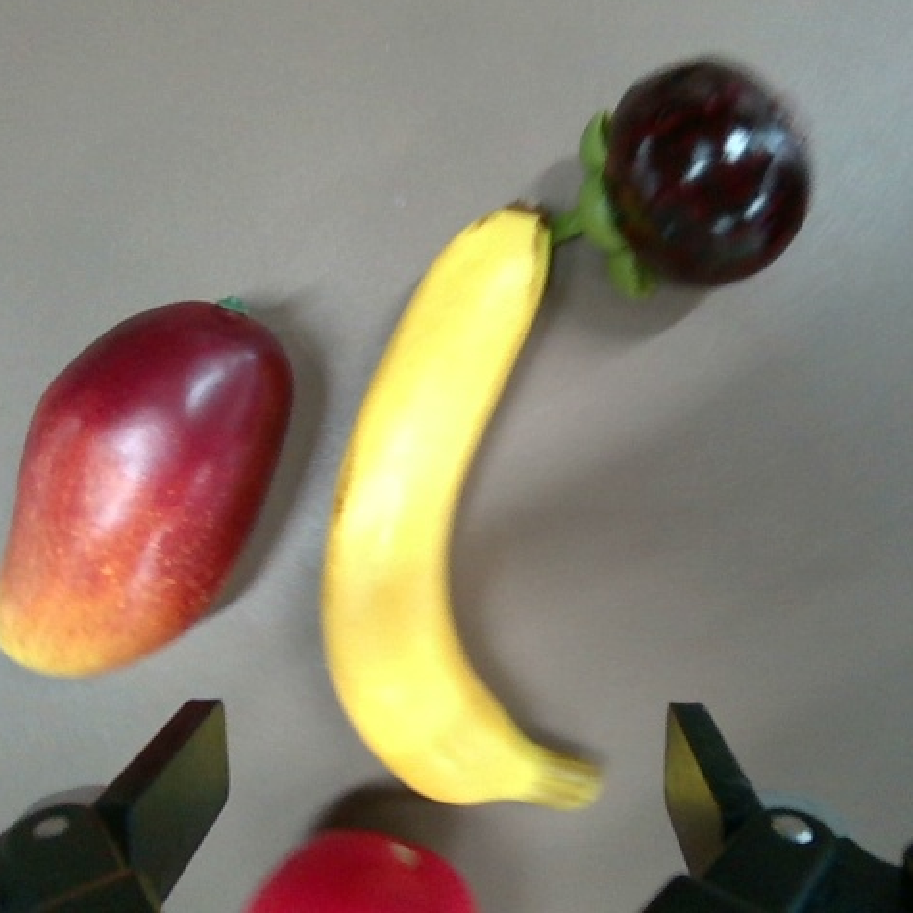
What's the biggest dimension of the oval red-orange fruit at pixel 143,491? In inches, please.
roughly 4.4 in
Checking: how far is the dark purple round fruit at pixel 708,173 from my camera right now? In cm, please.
roughly 18.9 cm
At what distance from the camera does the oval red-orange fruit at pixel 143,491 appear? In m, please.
roughly 0.194 m
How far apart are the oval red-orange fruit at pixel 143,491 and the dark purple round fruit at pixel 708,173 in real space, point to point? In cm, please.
roughly 16.7 cm
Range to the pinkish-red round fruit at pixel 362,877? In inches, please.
roughly 8.3 in
